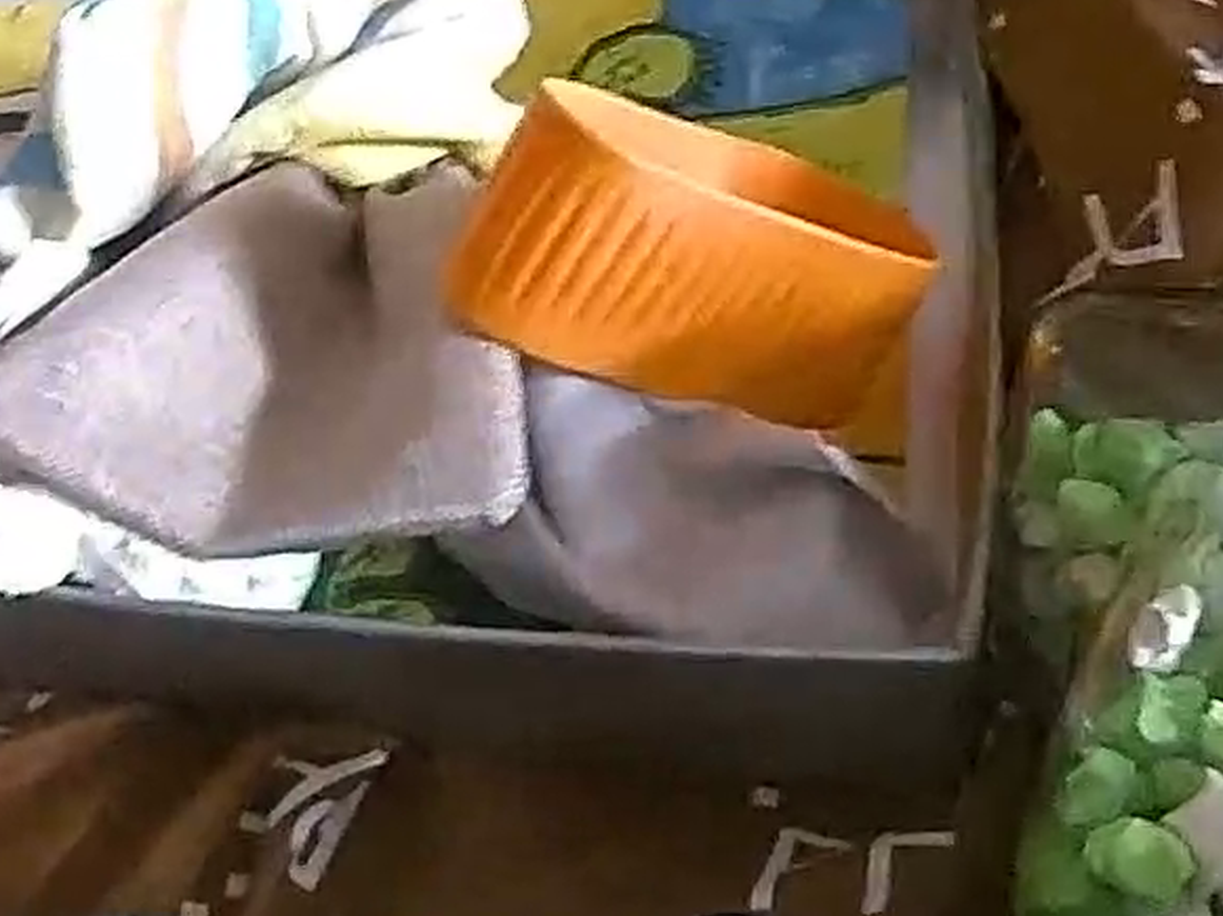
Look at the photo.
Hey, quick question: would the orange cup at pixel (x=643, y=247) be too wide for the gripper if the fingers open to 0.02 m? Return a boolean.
True
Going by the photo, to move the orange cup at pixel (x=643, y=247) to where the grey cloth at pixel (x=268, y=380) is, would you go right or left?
left
